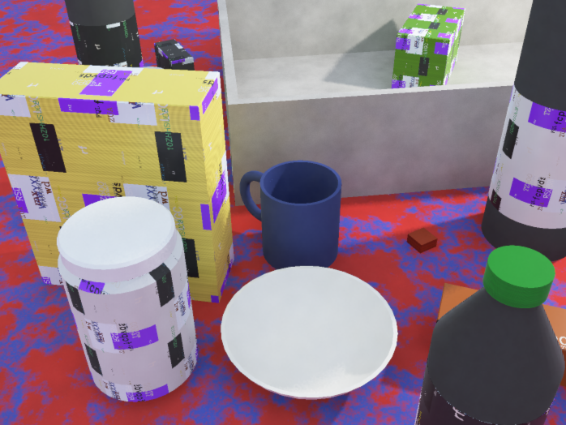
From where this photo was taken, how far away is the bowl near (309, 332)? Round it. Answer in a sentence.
It's 51cm away.
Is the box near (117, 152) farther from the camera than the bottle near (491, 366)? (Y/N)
Y
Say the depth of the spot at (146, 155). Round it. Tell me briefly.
About 46cm.
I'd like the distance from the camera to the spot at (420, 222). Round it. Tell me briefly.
63cm, roughly.
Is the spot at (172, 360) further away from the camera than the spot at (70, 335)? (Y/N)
N
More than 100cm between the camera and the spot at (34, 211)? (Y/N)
N
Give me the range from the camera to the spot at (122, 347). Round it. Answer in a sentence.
Its depth is about 42cm.
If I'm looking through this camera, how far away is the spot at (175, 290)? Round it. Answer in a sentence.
The depth is 42cm.
